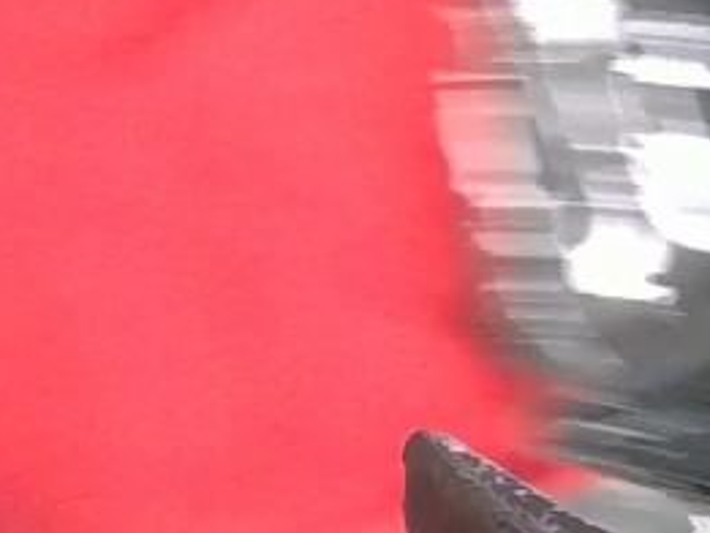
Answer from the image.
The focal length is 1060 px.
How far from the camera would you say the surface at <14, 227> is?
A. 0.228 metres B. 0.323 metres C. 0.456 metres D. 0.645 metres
A

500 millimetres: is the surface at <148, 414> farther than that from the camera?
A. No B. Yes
A

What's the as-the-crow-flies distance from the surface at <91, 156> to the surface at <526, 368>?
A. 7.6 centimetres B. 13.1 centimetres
B

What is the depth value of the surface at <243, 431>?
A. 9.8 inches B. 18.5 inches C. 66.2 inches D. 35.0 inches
A

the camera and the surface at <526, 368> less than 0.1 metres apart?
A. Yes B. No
B

